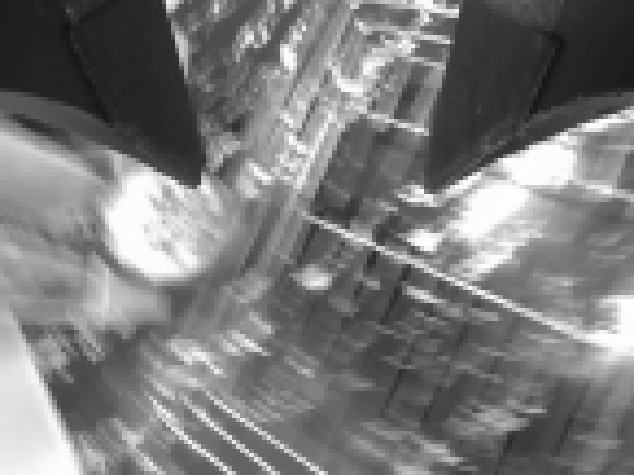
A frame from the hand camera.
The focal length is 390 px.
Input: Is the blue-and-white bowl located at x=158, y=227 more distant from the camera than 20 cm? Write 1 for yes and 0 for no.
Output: 1
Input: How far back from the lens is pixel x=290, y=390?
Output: 36.8 cm
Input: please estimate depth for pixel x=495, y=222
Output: 33.3 cm
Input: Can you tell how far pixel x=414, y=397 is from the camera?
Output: 33.3 cm
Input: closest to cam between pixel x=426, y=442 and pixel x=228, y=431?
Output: pixel x=426, y=442
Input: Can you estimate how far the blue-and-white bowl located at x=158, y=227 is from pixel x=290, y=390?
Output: 20.1 cm
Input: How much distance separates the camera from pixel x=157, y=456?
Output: 40.2 cm
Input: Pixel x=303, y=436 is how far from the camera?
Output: 35.7 cm
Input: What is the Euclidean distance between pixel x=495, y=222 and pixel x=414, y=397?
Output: 16.7 cm
